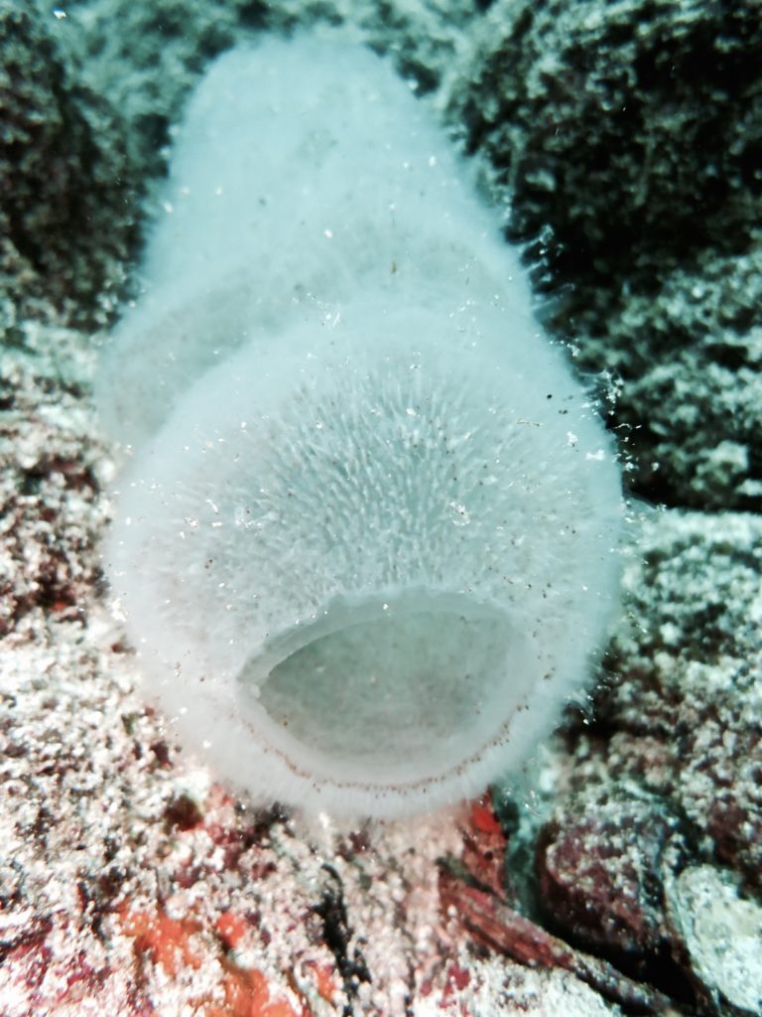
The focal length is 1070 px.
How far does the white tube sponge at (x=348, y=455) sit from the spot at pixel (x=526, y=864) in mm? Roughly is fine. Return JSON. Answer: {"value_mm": 52}
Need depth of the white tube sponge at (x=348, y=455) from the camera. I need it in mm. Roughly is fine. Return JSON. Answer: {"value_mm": 97}
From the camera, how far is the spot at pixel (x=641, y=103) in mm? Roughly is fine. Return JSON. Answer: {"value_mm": 104}
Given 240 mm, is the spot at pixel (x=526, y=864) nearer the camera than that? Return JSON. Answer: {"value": true}
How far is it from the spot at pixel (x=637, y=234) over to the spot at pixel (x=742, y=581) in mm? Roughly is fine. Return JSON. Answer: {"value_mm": 37}
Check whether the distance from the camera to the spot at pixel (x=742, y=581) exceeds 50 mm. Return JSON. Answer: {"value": true}
